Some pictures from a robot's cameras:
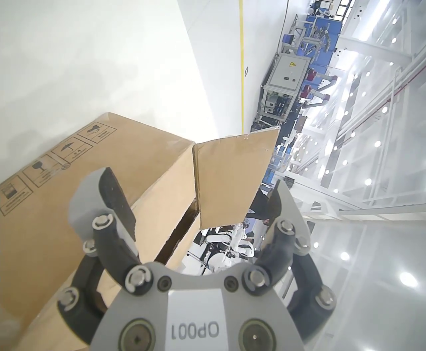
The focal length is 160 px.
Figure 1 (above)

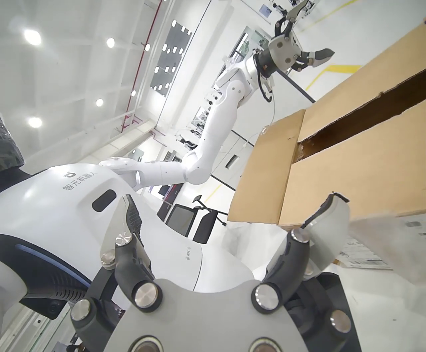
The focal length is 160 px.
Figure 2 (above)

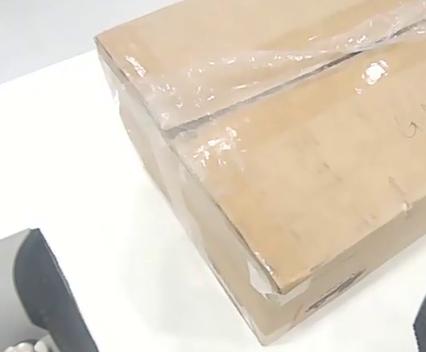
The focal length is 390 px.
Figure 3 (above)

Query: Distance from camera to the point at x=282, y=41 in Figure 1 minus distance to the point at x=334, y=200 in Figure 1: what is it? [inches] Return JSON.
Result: {"answer_in": -73.3}
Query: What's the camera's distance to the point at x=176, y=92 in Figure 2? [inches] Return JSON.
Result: {"answer_in": 189.2}
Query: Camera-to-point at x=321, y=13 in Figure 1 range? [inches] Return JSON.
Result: {"answer_in": 168.8}
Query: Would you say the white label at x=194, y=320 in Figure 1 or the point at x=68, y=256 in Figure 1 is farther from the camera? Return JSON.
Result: {"answer": "point at x=68, y=256 in Figure 1"}
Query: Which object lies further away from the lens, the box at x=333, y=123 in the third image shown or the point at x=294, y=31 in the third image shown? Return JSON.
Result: {"answer": "point at x=294, y=31 in the third image shown"}
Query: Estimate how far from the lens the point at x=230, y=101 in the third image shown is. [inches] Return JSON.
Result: {"answer_in": 10.4}
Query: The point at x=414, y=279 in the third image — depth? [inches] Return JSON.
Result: {"answer_in": 13.8}
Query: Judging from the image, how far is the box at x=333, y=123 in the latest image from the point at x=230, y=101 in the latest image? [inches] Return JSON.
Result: {"answer_in": 2.7}
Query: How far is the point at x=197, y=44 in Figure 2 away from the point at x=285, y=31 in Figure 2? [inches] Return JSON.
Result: {"answer_in": 197.9}
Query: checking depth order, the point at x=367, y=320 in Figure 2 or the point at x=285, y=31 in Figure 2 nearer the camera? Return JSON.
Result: {"answer": "point at x=367, y=320 in Figure 2"}
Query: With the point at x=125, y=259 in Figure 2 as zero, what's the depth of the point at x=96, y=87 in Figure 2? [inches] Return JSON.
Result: {"answer_in": 144.3}
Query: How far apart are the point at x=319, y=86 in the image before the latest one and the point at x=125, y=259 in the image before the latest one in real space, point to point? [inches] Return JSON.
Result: {"answer_in": 97.3}
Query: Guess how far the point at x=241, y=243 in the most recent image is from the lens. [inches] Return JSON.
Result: {"answer_in": 8.3}
